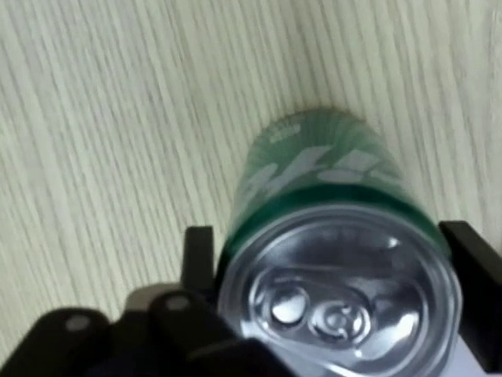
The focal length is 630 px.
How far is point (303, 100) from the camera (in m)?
0.242
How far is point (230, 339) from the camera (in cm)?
11.2
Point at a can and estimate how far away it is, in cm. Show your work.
Location: (341, 292)
Edge pixels: (230, 229), (459, 286)
Apparent size = √((459 − 230)² + (286 − 229)²) = 236 px
Physical size ≈ 5.2 cm
Distance = focal length × physical size ÷ apparent size = 630 × 5.2 ÷ 236 = 13.9 cm
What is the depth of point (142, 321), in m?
0.125
